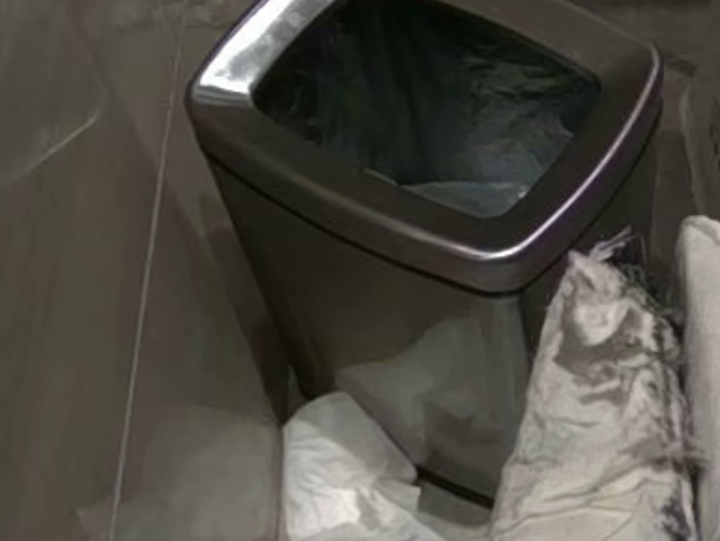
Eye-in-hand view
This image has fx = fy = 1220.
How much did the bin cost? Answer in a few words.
Can't tell from the photo.
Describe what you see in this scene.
An open-topped bin with a shiny metallic rim stands on a dark, smooth floor with a thin pale line running across it. A crumpled white piece of paper or tissue lies at its base. On the right are pale, worn, fabric-covered shapes with dark stains and frayed threads, which may be the gripper's fingers.
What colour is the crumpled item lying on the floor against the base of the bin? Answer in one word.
White
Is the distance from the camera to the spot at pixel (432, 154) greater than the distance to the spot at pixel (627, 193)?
yes
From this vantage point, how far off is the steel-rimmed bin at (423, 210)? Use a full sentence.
The steel-rimmed bin at (423, 210) lies at roughly 612 mm from the camera.
